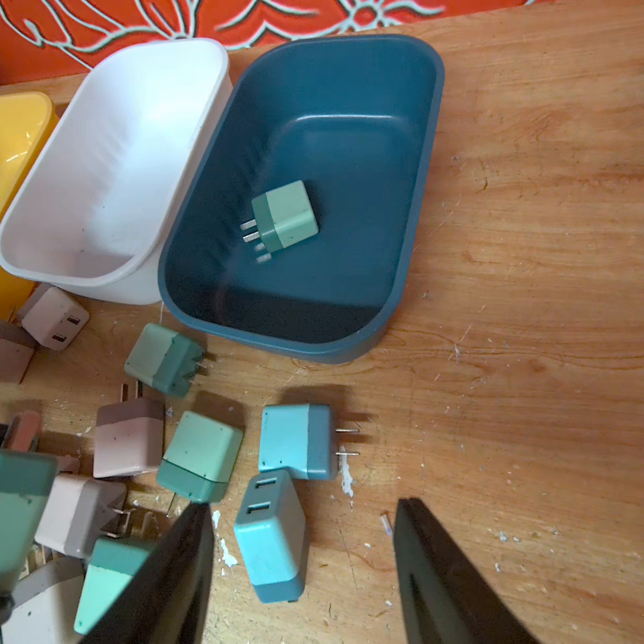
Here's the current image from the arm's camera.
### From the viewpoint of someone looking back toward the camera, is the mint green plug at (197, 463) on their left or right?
right

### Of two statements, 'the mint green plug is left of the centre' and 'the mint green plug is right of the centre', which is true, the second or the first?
the first

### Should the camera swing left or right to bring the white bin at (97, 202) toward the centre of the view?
left

